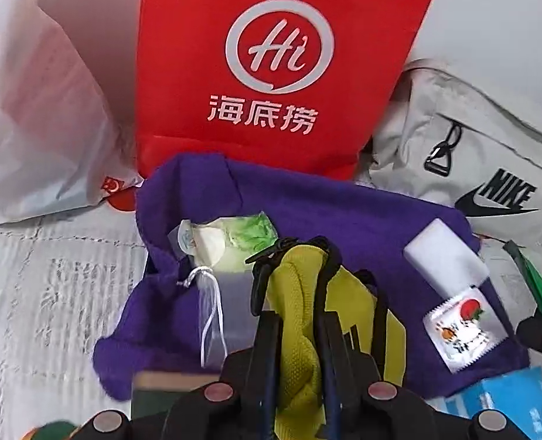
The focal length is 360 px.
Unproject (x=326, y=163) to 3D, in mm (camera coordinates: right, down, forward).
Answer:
(56, -58, 359)

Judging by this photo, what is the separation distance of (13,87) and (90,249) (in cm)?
15.5

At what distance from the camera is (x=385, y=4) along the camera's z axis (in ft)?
0.778

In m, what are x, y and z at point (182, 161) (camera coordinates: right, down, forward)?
(-0.083, -0.055, 0.327)

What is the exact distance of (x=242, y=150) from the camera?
340 mm

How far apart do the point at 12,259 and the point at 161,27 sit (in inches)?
8.91

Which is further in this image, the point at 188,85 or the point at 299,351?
the point at 188,85

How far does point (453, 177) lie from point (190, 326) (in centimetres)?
31.7

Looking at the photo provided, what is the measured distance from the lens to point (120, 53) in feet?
1.114

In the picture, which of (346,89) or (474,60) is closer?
(346,89)

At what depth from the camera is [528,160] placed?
0.369 metres

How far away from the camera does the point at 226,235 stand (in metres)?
0.287

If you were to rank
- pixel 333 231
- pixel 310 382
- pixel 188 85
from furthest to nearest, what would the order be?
pixel 333 231 → pixel 188 85 → pixel 310 382

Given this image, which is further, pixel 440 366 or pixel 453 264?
pixel 453 264

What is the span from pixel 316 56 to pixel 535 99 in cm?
51.5

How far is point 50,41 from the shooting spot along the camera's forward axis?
192 mm

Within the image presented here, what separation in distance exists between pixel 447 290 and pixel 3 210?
403 mm

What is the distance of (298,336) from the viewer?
0.347ft

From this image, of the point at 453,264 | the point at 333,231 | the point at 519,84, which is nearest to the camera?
the point at 453,264

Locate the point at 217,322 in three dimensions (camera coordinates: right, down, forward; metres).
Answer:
(-0.038, 0.071, 0.241)

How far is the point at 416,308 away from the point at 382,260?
0.060m

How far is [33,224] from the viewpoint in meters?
0.279

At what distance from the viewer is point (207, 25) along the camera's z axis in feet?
0.796
